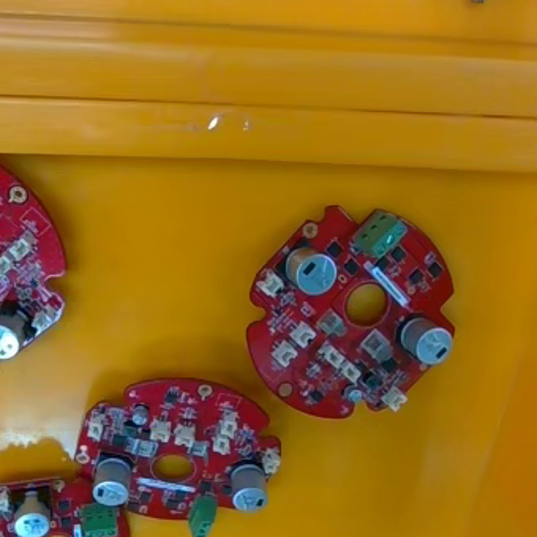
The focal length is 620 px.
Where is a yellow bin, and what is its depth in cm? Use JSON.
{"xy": [177, 65], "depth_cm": 16.5}
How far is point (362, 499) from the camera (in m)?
0.316
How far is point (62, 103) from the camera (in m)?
0.167
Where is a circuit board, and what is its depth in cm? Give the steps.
Position in the image: (308, 343)
Endpoints: (279, 395), (424, 234)
Size in the image = √((424 − 279)² + (395 − 234)²) = 217 px
True size ≈ 9.0 cm
Distance = focal length × true size ÷ size in the image = 620 × 9.0 ÷ 217 = 25.7 cm
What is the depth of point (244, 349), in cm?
27.4
